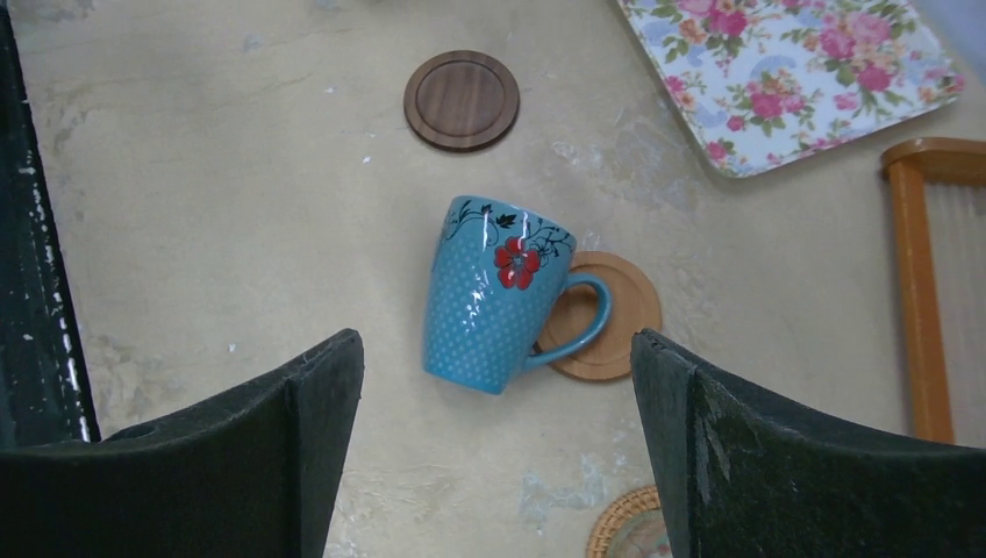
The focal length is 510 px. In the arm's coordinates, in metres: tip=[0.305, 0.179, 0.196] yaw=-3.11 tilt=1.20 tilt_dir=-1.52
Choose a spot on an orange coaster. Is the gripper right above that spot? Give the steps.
Orange coaster: pixel (600, 363)
Going straight down, the gripper lands at: (513, 398)
Gap right in the picture ≈ 0.058 m
Gap up in the picture ≈ 0.023 m
Picture right, in the arm's axes = (cos(yaw), sin(yaw)) = (cos(-3.11), sin(-3.11)) = (-1.000, -0.032)
Picture up, in the arm's axes = (-sin(yaw), cos(yaw)) = (0.032, -1.000)
Move = gap right · picture right + gap up · picture up = 0.058 · (-1.000, -0.032) + 0.023 · (0.032, -1.000) = (-0.057, -0.025) m
Target = tip + move = (0.305, 0.179) + (-0.057, -0.025) = (0.248, 0.154) m
Length of the move = √((-0.057)² + (-0.025)²) = 0.062 m
Lined up (within 0.02 m)? 0.062 ≥ 0.02, so no
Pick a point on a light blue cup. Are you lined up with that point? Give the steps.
Light blue cup: pixel (501, 278)
Going straight down, the gripper lands at: (513, 398)
Gap right in the picture ≈ -0.004 m
Gap up in the picture ≈ 0.057 m
Picture right, in the arm's axes = (cos(yaw), sin(yaw)) = (cos(-3.11), sin(-3.11)) = (-1.000, -0.032)
Picture up, in the arm's axes = (-sin(yaw), cos(yaw)) = (0.032, -1.000)
Move = gap right · picture right + gap up · picture up = -0.004 · (-1.000, -0.032) + 0.057 · (0.032, -1.000) = (0.006, -0.057) m
Target = tip + move = (0.305, 0.179) + (0.006, -0.057) = (0.311, 0.122) m
Length of the move = √(0.006² + (-0.057)²) = 0.057 m
Lined up (within 0.02 m)? 0.057 ≥ 0.02, so no
